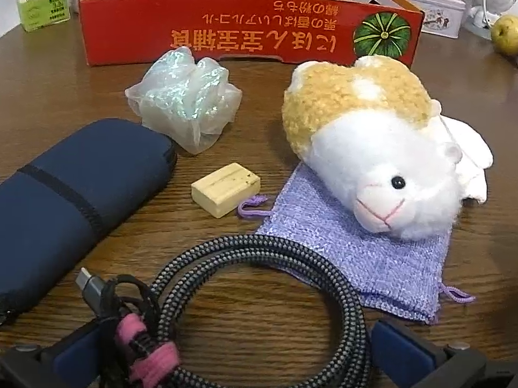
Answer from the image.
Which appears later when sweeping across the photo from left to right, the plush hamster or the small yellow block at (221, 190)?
the plush hamster
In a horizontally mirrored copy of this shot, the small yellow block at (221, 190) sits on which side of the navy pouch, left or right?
left
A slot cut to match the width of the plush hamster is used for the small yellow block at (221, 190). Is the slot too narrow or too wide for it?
too wide
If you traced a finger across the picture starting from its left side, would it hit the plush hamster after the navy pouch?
yes
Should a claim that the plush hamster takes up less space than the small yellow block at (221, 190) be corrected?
yes
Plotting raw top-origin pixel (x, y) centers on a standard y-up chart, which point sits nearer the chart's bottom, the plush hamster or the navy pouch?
the plush hamster
